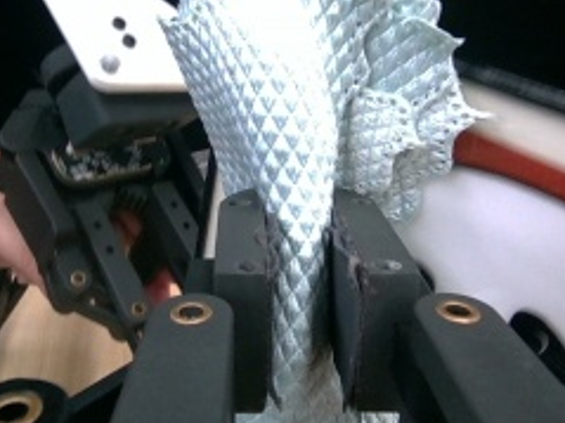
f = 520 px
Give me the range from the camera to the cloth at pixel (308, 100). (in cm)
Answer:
Around 9 cm.
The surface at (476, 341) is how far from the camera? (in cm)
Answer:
Around 6 cm.
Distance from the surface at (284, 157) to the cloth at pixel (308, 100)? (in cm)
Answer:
Around 1 cm.
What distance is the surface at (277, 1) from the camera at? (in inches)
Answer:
Around 3 in.
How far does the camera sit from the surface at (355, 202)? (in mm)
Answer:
Around 95 mm.
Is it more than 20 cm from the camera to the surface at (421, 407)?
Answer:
No.
